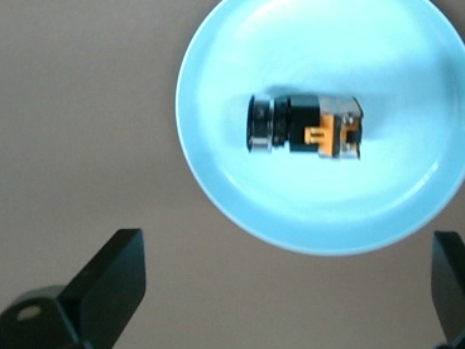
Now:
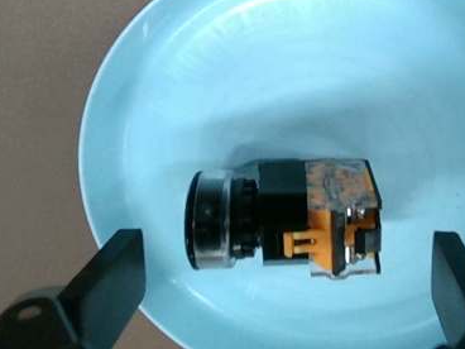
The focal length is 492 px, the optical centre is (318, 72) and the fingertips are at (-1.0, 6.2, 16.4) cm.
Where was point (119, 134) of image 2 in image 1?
[202, 73]
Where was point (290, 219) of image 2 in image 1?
[309, 119]
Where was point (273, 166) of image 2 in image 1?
[298, 96]
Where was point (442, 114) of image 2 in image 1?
[402, 71]
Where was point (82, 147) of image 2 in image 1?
[180, 80]
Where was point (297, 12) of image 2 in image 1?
[320, 3]
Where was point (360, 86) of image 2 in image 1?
[354, 51]
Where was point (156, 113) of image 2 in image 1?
[226, 60]
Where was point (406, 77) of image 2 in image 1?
[382, 47]
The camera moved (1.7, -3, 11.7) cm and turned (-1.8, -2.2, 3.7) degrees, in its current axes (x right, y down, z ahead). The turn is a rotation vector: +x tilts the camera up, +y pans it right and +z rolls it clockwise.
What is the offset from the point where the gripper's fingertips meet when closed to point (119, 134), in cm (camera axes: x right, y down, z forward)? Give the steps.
In image 1: (202, 73)
Lens distortion: small
With the camera's turn undone = (202, 73) rotated by (1.8, 2.2, -3.7) degrees = (222, 64)
Disparity in x = 222 - 119 = 103 px
Pixels from centre = 222 - 318 = -96 px
Depth = (focal length * move right - pixels from centre * move ahead) / disparity = (492 * 1.7 - (-96) * 11.7) / 103 = (836.4 - (-1123.2)) / 103 = 1959.6 / 103 = 19.0 cm
Right of the camera = (x - centre x) * depth / focal length = (119 - 318) * 19.0 / 492 = -7.7 cm
Down from the camera = (y - centre y) * depth / focal length = (134 - 72) * 19.0 / 492 = 2.4 cm
From the fingertips = (right, down, depth) - fingertips = (-7.7, 2.4, 19.0) - (-1.0, 6.2, 16.4) = (-6.7, -3.8, 2.6) cm
If I closed now, would that point be between the fingertips? no
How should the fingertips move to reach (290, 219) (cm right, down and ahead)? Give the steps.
In image 1: (309, 119)
Lens distortion: small
With the camera's turn undone = (309, 119) rotated by (1.8, 2.2, -3.7) degrees = (330, 103)
Disparity in y = 103 - 219 = -116 px
Pixels from centre = 103 - 72 = 31 px
Depth = (focal length * move down - pixels from centre * move ahead) / disparity = (492 * (-3) - 31 * 11.7) / (-116) = (-1476 - 362.7) / (-116) = -1838.7 / (-116) = 15.9 cm
Right of the camera = (x - centre x) * depth / focal length = (290 - 318) * 15.9 / 492 = -0.9 cm
Down from the camera = (y - centre y) * depth / focal length = (219 - 72) * 15.9 / 492 = 4.8 cm
From the fingertips = (right, down, depth) - fingertips = (-0.9, 4.8, 15.9) - (-1.0, 6.2, 16.4) = (0.1, -1.4, -0.5) cm
If I closed now, would that point be between the fingertips? maybe
